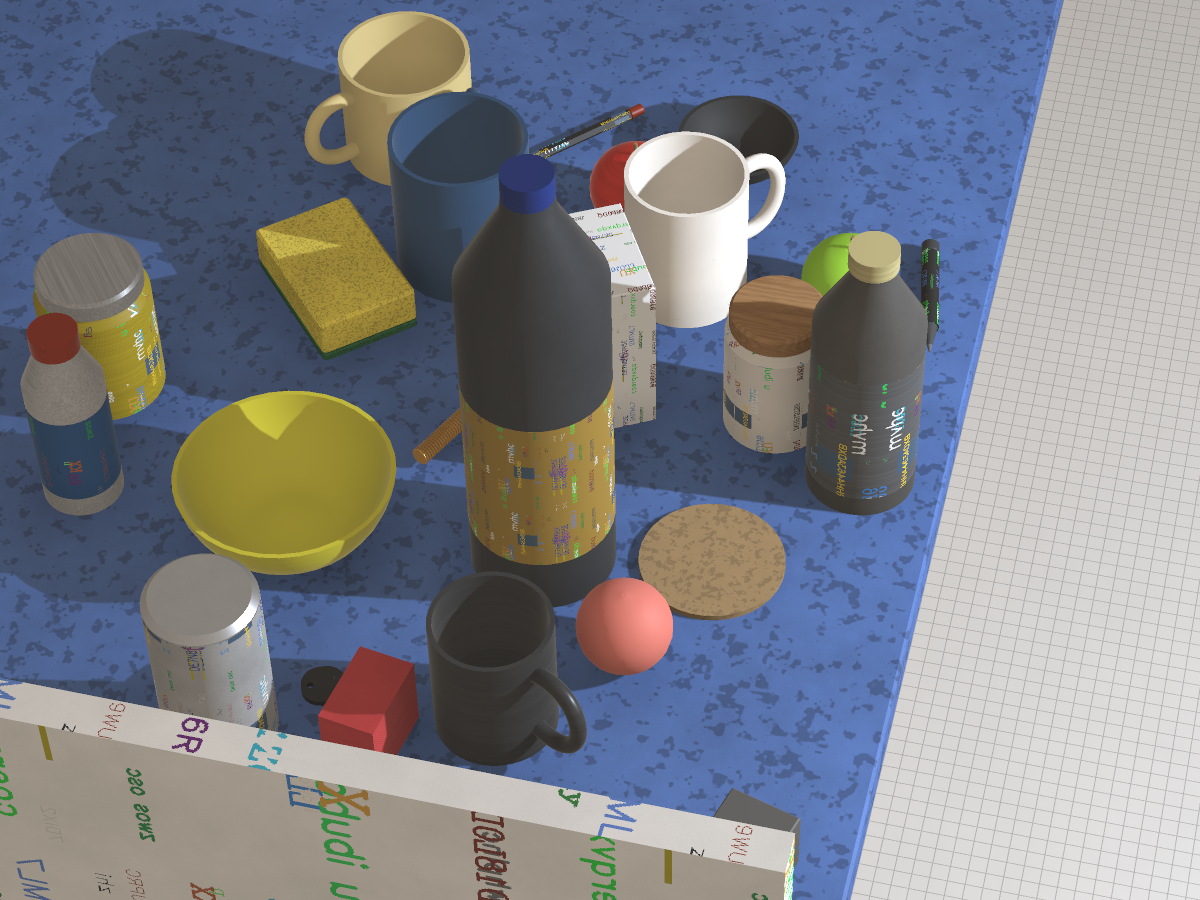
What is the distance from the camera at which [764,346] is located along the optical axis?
74.26 inches

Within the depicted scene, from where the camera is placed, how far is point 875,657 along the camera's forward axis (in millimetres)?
1849

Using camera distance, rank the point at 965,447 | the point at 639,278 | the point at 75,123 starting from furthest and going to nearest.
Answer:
the point at 965,447, the point at 75,123, the point at 639,278

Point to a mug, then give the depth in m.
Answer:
[447,154], 2.070 m

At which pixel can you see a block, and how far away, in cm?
[372,704], 176.9 cm

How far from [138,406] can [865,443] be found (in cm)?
46.0

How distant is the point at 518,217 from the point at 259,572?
316mm

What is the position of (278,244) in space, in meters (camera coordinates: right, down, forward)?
(-0.208, -0.133, 2.045)

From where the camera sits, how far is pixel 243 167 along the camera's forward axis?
2.143 metres

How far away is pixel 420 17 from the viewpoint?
212.5 cm

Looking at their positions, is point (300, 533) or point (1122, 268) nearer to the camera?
point (300, 533)

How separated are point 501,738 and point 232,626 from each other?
172mm

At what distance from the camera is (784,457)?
1956 millimetres

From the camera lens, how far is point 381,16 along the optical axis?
212.3 centimetres

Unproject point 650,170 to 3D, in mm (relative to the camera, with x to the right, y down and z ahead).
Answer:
(32, -179, 2023)

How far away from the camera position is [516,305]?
1701 millimetres

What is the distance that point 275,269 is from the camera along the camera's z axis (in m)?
2.044

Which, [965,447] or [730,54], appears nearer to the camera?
[730,54]

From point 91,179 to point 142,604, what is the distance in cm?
49.6
